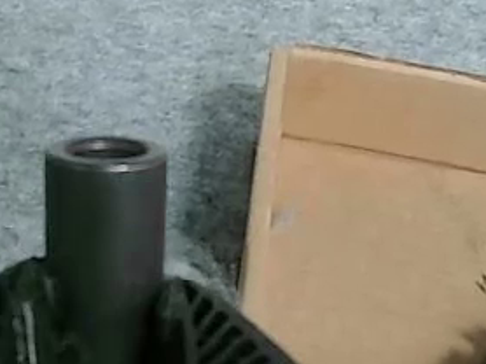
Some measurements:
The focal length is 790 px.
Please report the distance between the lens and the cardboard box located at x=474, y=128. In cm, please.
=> 30.6 centimeters
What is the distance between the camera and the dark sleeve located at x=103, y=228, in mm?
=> 119 millimeters
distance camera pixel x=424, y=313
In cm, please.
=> 26.5 centimeters
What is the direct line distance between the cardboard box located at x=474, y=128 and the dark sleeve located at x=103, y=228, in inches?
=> 8.5 inches
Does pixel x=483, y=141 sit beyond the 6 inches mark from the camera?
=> Yep
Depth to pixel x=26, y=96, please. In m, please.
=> 0.308 meters
